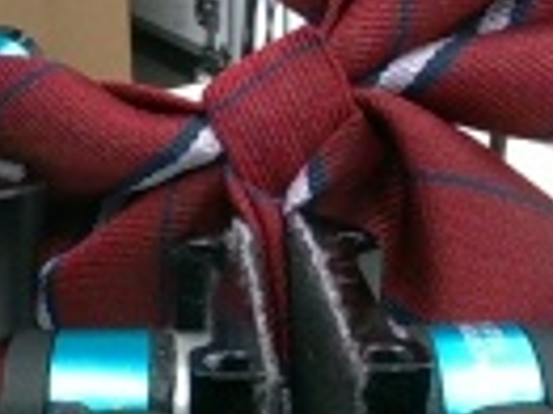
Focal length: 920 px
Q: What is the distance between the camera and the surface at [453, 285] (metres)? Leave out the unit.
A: 0.111
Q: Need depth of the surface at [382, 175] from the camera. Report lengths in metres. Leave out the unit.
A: 0.117
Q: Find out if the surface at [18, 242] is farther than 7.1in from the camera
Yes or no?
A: no
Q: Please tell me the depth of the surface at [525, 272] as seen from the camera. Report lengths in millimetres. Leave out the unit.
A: 114
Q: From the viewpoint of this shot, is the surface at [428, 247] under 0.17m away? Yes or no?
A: yes
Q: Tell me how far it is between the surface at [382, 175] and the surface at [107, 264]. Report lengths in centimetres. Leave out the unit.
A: 3.6
